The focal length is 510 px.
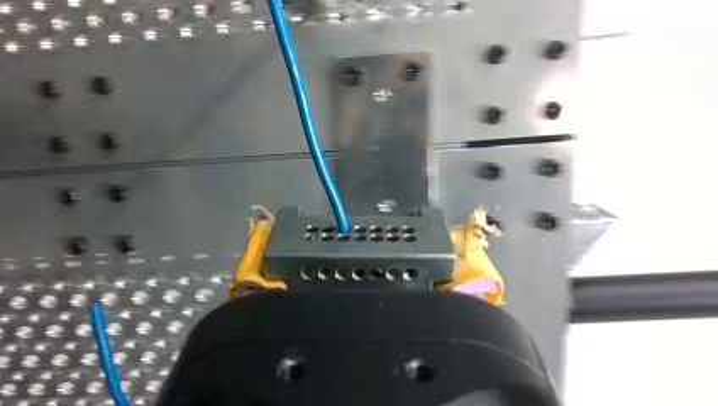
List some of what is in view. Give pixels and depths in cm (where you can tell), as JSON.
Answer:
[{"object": "bench", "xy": [212, 110], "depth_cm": 28.1}, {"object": "connector", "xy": [356, 241], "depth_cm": 11.9}, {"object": "blue cable", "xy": [305, 117]}]

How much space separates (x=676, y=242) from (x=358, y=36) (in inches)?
9.09

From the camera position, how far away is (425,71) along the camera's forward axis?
0.27 m

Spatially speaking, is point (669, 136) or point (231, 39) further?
point (669, 136)

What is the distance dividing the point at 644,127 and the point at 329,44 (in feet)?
0.61

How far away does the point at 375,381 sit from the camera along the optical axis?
7.0cm

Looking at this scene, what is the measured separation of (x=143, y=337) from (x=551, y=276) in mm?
249

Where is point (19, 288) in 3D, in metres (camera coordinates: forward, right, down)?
(0.317, -0.211, 0.050)

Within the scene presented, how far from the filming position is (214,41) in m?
0.27

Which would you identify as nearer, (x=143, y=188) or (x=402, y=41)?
(x=402, y=41)

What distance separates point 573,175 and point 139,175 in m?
0.24

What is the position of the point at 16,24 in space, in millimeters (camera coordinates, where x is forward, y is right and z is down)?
(279, -188, -102)

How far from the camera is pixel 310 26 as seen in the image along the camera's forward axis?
0.875 ft

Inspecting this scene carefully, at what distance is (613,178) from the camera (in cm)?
30.5

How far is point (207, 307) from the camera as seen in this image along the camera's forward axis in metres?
0.31

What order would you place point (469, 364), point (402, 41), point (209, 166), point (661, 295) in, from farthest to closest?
point (661, 295), point (209, 166), point (402, 41), point (469, 364)

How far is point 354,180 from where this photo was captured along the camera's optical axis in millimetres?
280

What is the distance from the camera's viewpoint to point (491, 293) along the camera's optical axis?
119 mm
